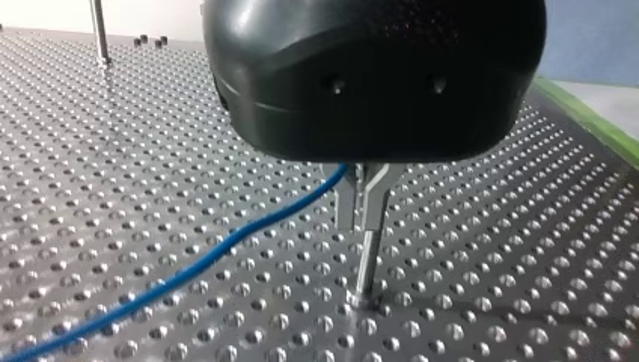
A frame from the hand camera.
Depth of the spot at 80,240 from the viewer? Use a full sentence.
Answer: Along the camera's viewing axis, the spot at 80,240 is 0.247 meters out.
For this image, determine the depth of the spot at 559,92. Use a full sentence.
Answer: The camera's distance to the spot at 559,92 comes out to 0.625 meters.
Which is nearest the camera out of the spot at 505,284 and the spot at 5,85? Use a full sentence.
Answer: In this photo, of the spot at 505,284 and the spot at 5,85, the one closer to the camera is the spot at 505,284.
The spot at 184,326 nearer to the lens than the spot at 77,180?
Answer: yes
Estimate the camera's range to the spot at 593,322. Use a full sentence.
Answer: The spot at 593,322 lies at roughly 0.225 meters from the camera.
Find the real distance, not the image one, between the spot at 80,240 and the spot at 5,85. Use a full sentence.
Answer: In the real scene, the spot at 80,240 and the spot at 5,85 are separated by 0.310 meters, point to point.
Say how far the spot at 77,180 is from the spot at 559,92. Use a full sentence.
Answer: The 3D distance between the spot at 77,180 and the spot at 559,92 comes to 0.594 meters.
